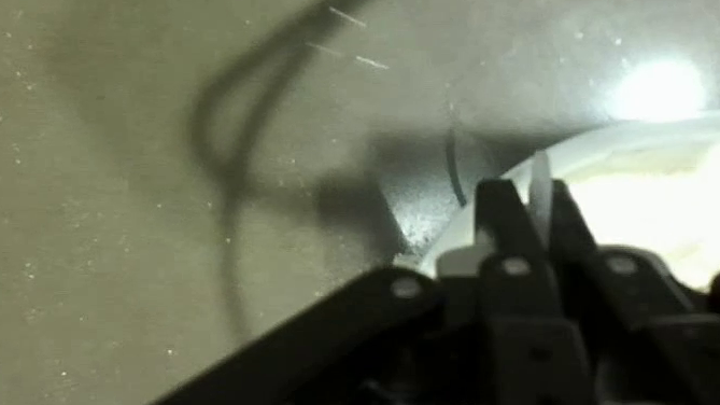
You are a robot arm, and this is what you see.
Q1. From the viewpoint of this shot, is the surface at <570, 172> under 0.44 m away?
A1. Yes

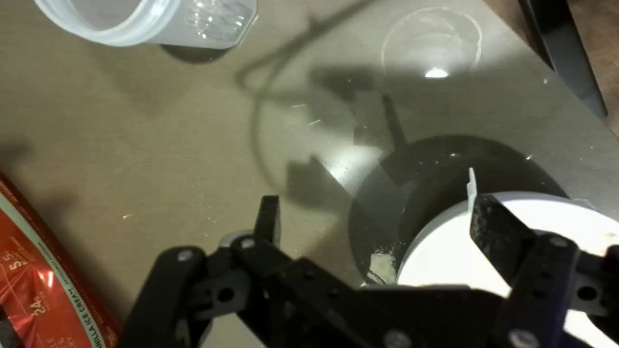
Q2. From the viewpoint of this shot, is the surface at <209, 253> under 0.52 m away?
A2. Yes

